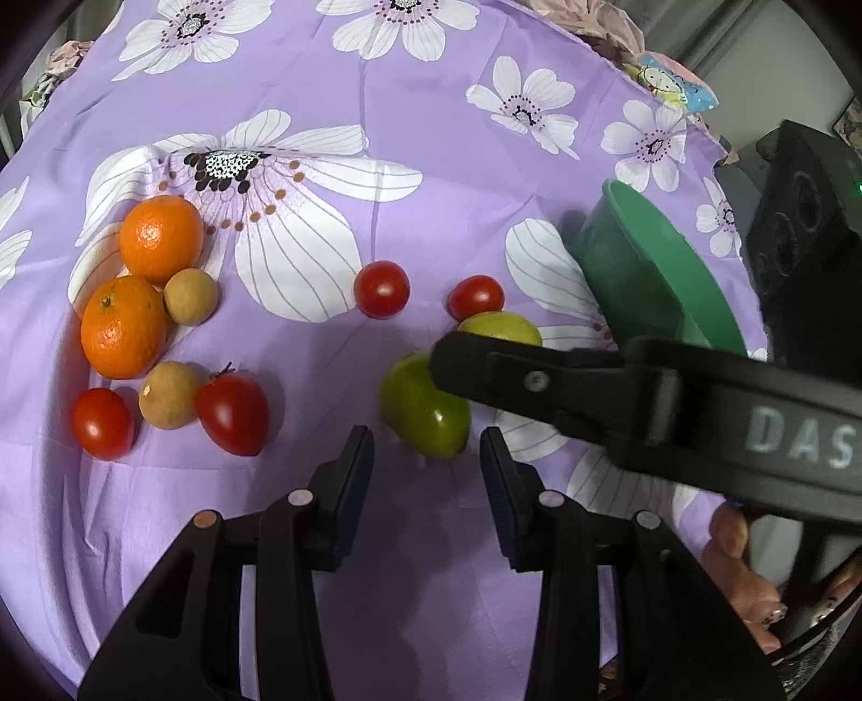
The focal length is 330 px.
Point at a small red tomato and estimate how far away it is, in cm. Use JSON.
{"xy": [381, 286], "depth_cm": 14.7}
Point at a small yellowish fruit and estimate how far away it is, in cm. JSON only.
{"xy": [189, 293], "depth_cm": 10.9}
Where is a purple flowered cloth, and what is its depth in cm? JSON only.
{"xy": [435, 137], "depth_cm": 27.6}
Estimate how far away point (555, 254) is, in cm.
20.5
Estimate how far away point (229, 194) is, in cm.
14.4
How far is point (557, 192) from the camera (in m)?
0.32
